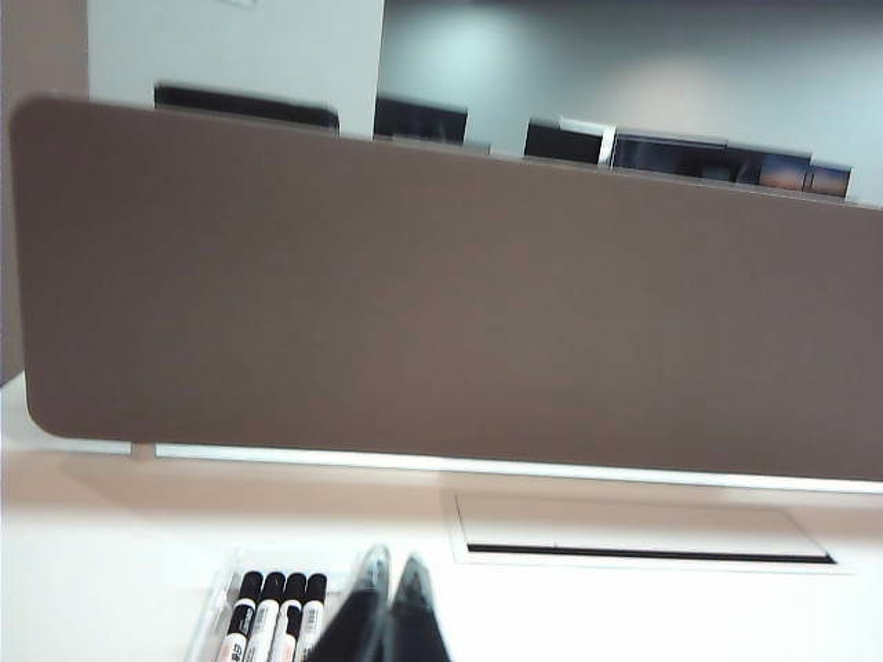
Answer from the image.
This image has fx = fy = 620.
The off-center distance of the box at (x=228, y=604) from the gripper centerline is 0.159 m to the left.
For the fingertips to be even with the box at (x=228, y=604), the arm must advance 0.243 m.
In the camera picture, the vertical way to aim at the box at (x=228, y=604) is down.
